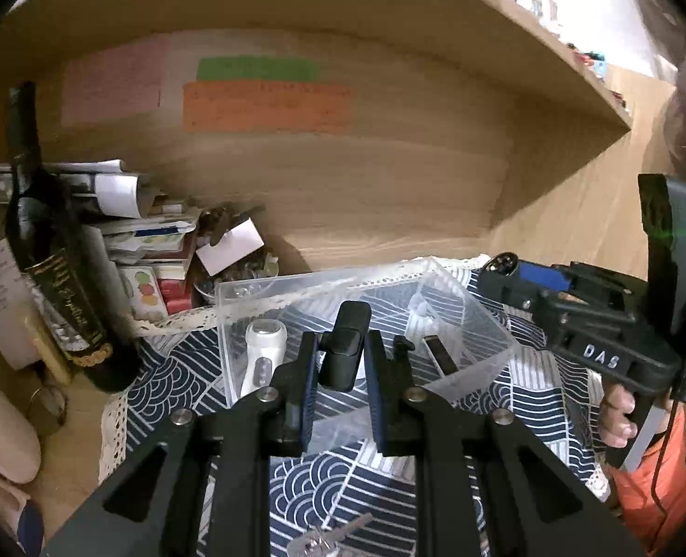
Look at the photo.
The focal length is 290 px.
Q: How far is the point at (217,115) from me, looking through this camera?
A: The depth is 0.261 metres.
Q: what is distance of the point at (345,474) to the camera
A: It's roughly 0.193 metres from the lens.
Q: what is distance of the point at (418,373) to the camera
A: I'd say 0.286 metres.
Q: camera to the point at (289,50) distance pls
A: The depth is 0.239 metres.
Q: How far do you reckon the point at (418,373) is from the point at (282,157)?
A: ~0.295 metres
Q: How far is the point at (282,157) from me, looking through this camera?
A: It's roughly 0.319 metres from the lens.
